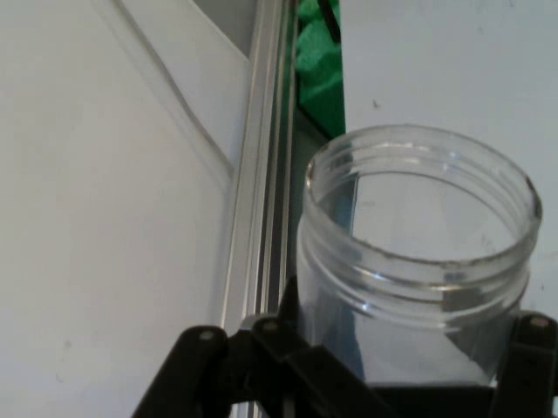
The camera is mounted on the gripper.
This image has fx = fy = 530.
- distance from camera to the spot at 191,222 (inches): 25.0
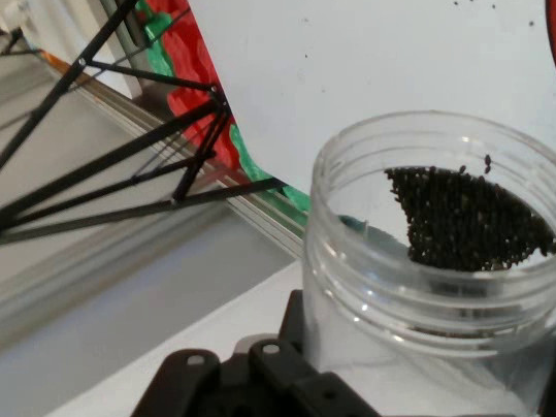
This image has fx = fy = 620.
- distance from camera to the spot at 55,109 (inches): 82.7
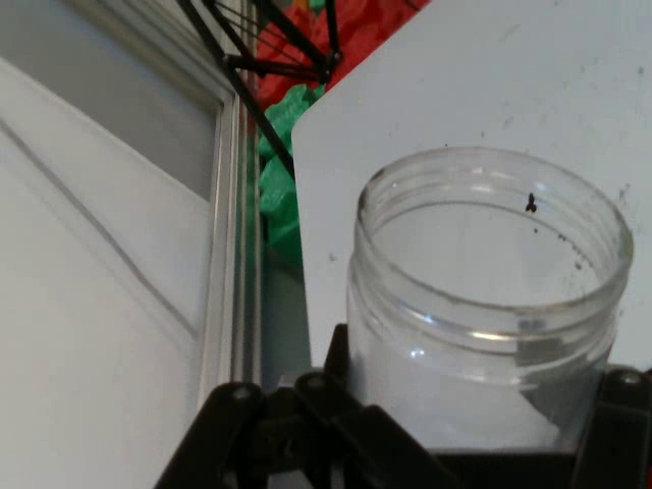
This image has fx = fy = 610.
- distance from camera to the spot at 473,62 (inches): 24.9
